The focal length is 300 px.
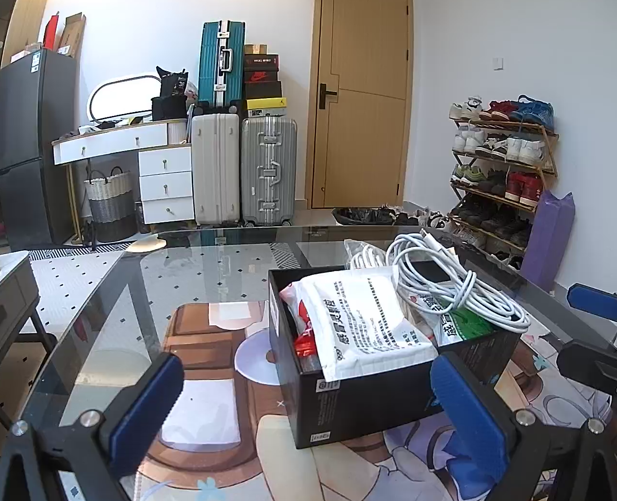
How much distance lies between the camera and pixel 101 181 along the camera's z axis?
1.496 meters

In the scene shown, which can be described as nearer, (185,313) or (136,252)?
(185,313)

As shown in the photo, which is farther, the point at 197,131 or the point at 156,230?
the point at 156,230

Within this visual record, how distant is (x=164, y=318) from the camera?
0.941 ft

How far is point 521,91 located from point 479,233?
98.5 centimetres

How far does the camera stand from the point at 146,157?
5.113ft

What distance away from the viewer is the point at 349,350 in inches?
5.44

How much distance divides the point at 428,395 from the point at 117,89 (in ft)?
7.949

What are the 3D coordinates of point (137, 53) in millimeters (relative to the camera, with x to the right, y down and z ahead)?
(-1247, -1485, 1553)

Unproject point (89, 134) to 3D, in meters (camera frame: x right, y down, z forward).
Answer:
(-1.354, -0.747, 1.363)

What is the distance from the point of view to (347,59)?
2.056 meters

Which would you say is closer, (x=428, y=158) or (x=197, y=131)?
(x=197, y=131)

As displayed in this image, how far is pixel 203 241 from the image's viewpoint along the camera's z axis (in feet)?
1.681

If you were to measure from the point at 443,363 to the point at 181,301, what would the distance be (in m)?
0.301

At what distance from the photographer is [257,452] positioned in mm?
154

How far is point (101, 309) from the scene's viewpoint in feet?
0.949

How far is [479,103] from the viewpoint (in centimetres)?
139.0

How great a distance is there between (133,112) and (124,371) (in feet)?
7.101

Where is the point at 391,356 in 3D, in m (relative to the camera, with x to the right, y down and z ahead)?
(0.042, 0.053, 0.138)

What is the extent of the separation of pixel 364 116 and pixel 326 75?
47.7 centimetres

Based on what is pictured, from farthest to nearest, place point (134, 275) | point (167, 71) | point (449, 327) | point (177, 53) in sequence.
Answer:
point (177, 53)
point (167, 71)
point (134, 275)
point (449, 327)

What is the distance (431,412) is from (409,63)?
2820 millimetres

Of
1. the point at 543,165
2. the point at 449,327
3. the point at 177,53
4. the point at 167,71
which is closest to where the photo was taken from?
the point at 449,327
